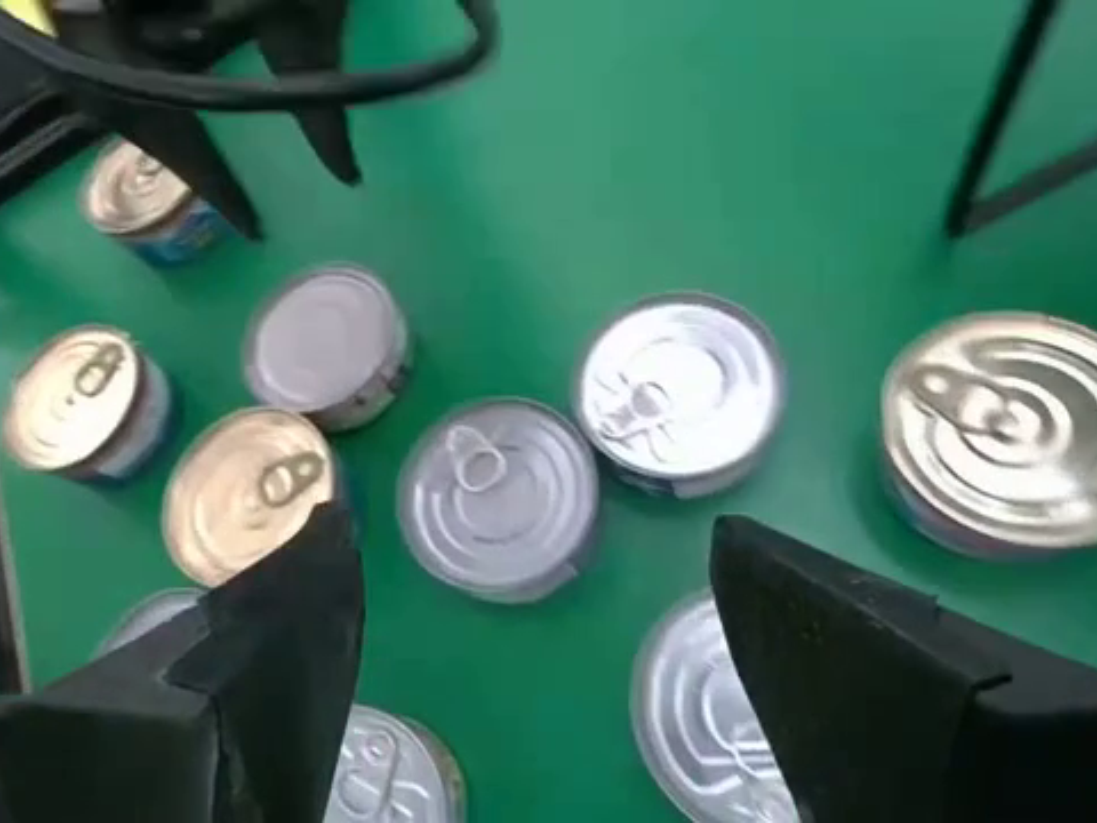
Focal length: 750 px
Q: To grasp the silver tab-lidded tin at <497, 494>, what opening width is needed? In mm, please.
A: About 88 millimeters.
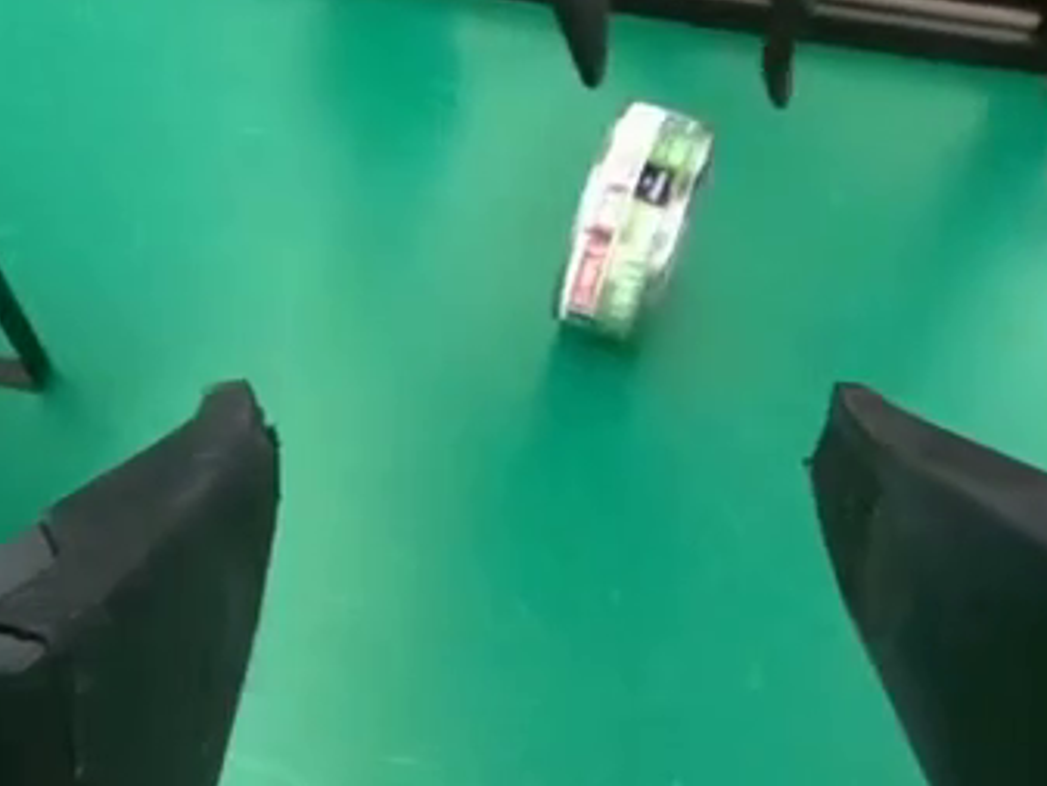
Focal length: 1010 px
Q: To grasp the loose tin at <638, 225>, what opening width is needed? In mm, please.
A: About 36 millimeters.
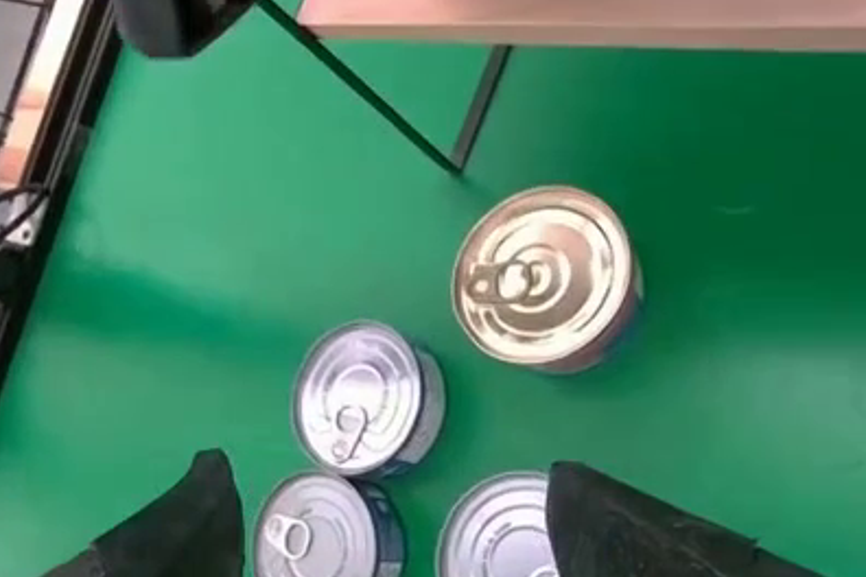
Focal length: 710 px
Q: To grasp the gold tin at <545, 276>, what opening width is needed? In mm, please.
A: About 89 millimeters.
